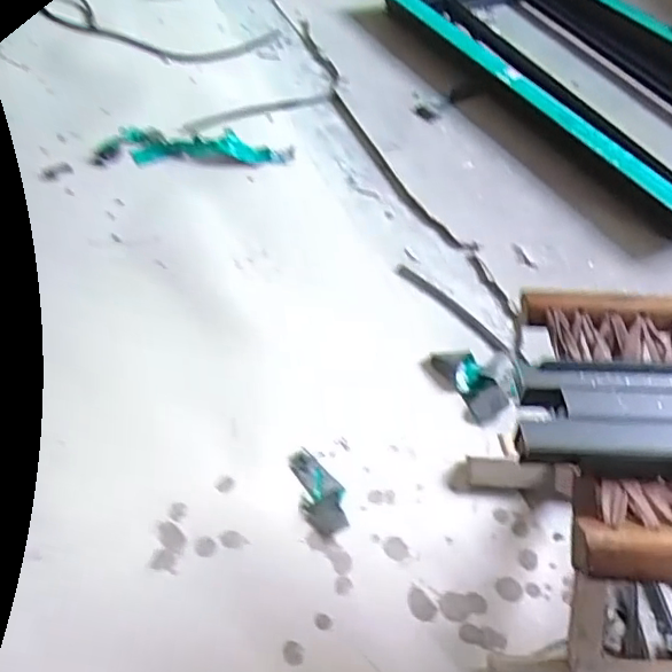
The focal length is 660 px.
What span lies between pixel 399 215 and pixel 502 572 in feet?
1.81

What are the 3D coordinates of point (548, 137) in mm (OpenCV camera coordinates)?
(350, -327, 1090)

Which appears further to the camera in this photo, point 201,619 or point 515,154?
point 515,154

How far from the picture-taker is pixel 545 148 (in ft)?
3.58

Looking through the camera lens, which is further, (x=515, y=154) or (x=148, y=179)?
(x=515, y=154)

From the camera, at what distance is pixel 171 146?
3.446 feet

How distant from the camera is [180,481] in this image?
0.67 metres

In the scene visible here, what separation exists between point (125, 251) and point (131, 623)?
49.6cm

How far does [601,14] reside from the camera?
4.709 feet

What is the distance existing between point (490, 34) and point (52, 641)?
1.35 meters

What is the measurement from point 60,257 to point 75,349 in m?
0.17

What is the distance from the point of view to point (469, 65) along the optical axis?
48.19 inches

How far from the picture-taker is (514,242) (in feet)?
3.17

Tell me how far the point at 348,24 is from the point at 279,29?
0.475 feet

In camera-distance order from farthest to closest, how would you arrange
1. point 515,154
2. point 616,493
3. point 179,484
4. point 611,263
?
point 515,154, point 611,263, point 179,484, point 616,493

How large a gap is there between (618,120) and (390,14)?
534mm

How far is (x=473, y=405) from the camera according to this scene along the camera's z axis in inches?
30.22

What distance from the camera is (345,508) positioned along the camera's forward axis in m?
0.67

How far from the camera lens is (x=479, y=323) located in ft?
2.87

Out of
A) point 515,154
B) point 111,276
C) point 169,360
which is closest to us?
point 169,360

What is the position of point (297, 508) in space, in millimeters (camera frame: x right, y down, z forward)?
(-39, 174, 668)

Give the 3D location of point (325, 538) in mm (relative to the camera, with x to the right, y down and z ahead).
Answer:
(-11, 199, 650)

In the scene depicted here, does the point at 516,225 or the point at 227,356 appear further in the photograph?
the point at 516,225
